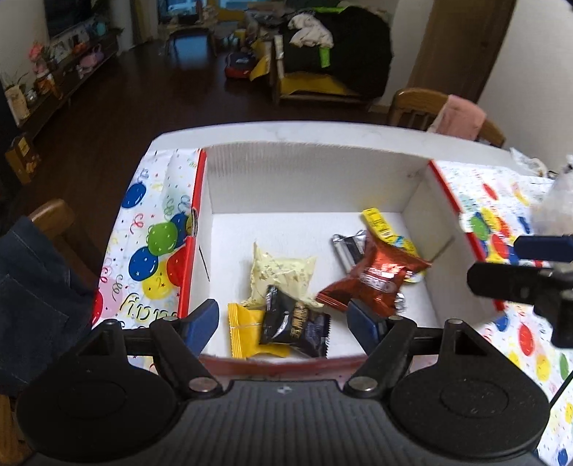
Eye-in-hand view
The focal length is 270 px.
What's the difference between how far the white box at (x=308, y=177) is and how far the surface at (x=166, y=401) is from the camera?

~273 mm

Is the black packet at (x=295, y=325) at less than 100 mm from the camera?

no

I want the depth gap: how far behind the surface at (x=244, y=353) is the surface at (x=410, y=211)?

~122 mm

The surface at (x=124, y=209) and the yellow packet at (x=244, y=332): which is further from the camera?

the surface at (x=124, y=209)

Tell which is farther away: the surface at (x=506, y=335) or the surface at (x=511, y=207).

the surface at (x=511, y=207)

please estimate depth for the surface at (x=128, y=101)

~1944 mm

